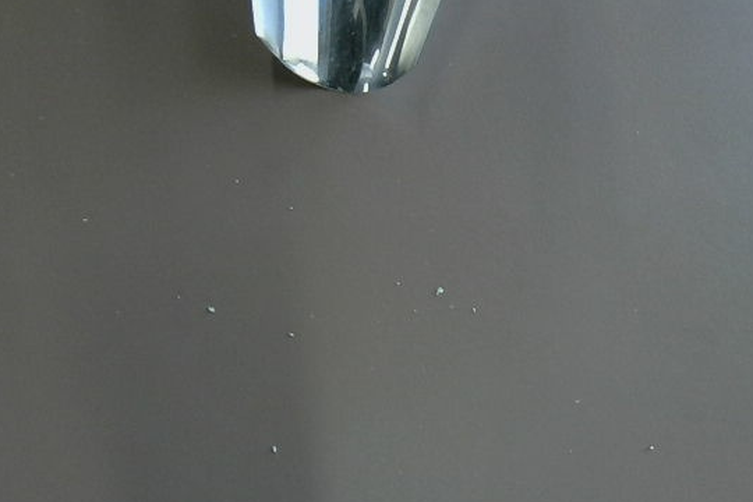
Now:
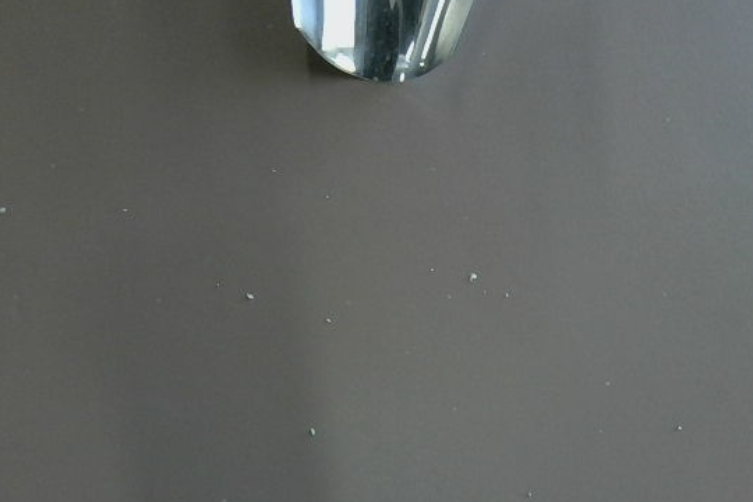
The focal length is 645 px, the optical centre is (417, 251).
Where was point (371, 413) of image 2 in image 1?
[334, 430]
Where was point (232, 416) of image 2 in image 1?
[191, 432]
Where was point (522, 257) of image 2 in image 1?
[489, 271]
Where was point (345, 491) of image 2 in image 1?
out of view
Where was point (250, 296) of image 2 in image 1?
[211, 309]
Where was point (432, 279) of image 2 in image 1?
[398, 293]
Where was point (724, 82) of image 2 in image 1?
[695, 95]
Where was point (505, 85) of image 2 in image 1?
[472, 96]
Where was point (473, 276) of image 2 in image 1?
[440, 290]
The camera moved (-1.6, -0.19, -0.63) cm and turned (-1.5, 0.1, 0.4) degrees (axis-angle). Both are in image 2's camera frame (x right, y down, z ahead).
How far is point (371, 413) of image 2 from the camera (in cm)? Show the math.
Match in image 1: (334, 430)
Lens distortion: small
With the camera's turn undone = (334, 430) rotated by (1.5, -0.1, -0.4) degrees = (335, 413)
Parallax in x = 335 - 371 = -36 px
Pixels from centre = 335 - 417 = -82 px
Depth = (focal length · move right - pixels from centre · move ahead) / parallax = (645 · (-1.6) - (-82) · (-0.63)) / (-36) = (-1032 - 51.66) / (-36) = -1083.66 / (-36) = 30.1 cm
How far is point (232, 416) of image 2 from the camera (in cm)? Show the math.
Match in image 1: (191, 432)
Lens distortion: small
With the camera's turn undone = (191, 432) rotated by (1.5, -0.1, -0.4) degrees = (193, 416)
Parallax in x = 193 - 232 = -39 px
Pixels from centre = 193 - 417 = -224 px
Depth = (focal length · move right - pixels from centre · move ahead) / parallax = (645 · (-1.6) - (-224) · (-0.63)) / (-39) = (-1032 - 141.12) / (-39) = -1173.12 / (-39) = 30.1 cm
